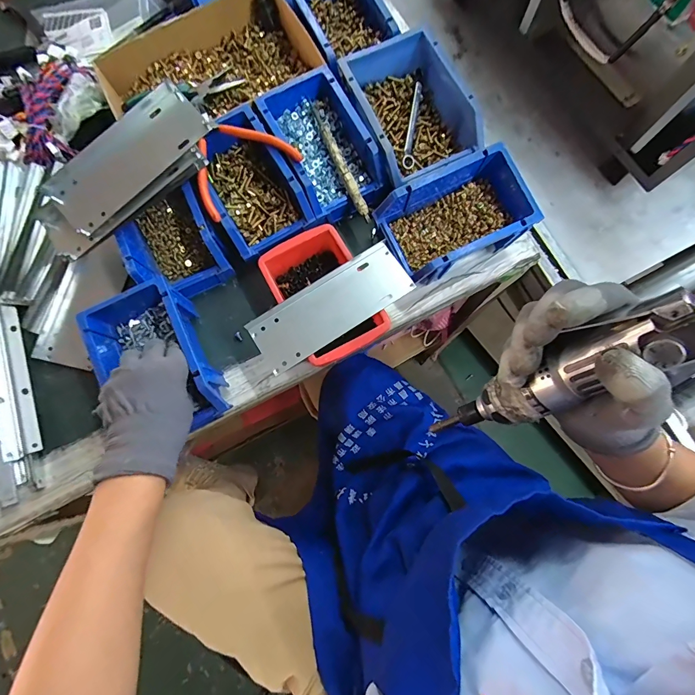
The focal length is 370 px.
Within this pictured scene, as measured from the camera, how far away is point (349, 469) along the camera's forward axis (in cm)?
58.8

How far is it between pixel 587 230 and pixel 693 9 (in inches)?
8.84

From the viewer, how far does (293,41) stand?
1.659 feet

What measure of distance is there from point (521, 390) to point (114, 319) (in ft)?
1.417

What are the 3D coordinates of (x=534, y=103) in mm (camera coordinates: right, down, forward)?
(274, -357, 535)

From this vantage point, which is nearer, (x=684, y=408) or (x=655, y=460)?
(x=655, y=460)

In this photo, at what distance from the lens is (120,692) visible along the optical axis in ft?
0.775

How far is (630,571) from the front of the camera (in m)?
0.218

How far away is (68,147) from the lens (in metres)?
0.473

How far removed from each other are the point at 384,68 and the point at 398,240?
0.790ft

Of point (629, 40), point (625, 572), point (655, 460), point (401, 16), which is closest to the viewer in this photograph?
point (625, 572)

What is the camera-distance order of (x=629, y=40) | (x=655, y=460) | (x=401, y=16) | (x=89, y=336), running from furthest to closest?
(x=401, y=16) > (x=629, y=40) > (x=89, y=336) > (x=655, y=460)

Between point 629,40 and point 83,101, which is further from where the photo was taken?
point 83,101

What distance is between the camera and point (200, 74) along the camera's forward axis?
513 mm

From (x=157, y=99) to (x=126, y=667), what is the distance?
50.6 cm

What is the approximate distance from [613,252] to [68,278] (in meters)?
0.708

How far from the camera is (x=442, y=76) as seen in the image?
45.0cm

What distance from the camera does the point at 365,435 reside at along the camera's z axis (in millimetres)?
573

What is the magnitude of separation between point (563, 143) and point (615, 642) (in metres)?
0.582

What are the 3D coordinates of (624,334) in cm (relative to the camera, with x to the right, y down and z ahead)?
(16.4, -0.8, 21.6)

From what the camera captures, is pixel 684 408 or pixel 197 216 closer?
pixel 197 216

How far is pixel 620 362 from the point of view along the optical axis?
0.198m

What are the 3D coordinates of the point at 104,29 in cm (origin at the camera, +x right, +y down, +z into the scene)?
(-36.9, -48.3, 55.4)
